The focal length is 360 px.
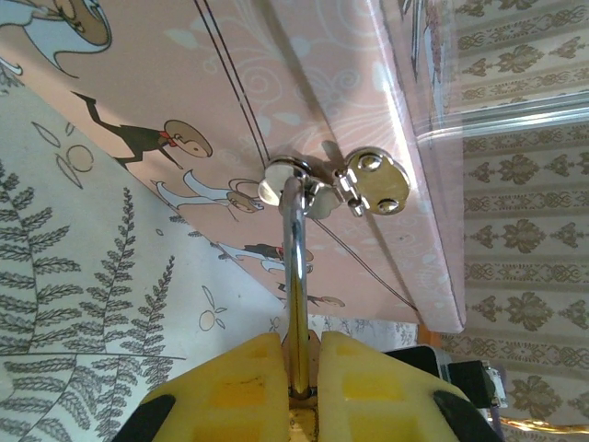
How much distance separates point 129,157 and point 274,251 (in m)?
0.060

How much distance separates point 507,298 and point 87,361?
72.5 centimetres

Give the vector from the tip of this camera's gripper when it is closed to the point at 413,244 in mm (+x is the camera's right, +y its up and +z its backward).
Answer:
(33, 28, -12)

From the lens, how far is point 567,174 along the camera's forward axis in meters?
0.681

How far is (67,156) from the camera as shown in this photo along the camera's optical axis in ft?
0.310

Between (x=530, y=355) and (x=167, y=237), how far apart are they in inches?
27.69

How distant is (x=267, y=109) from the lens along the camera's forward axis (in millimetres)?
72

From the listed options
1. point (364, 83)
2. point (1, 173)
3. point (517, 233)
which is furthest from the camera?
point (517, 233)

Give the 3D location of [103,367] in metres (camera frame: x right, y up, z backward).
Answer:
(-0.055, -0.042, -0.101)

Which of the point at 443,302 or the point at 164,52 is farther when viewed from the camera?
the point at 443,302

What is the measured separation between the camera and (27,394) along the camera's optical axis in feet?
0.277

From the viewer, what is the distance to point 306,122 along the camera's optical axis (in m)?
0.073

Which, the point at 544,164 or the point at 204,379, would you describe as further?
the point at 544,164

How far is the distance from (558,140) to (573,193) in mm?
118

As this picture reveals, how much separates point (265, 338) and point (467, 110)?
0.833 meters

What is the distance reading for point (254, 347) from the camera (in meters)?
0.082

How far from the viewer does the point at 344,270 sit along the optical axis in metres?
0.138

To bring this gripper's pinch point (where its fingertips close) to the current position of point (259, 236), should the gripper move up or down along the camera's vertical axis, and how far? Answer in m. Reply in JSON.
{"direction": "up", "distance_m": 0.029}

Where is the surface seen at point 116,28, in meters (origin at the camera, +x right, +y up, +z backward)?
(-0.034, 0.036, -0.066)

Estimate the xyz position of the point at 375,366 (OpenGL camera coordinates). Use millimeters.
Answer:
(16, -29, -73)

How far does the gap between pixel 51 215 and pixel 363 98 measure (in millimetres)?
82

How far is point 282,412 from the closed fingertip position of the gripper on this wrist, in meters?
0.035

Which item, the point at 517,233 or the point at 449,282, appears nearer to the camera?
the point at 449,282

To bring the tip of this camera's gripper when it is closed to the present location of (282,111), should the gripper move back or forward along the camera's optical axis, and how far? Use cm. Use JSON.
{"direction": "back", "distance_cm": 2.2}

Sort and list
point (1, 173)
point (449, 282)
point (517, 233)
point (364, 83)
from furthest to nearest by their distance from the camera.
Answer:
point (517, 233), point (449, 282), point (1, 173), point (364, 83)

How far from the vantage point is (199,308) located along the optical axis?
0.136 meters

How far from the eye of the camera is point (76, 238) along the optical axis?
9.6 cm
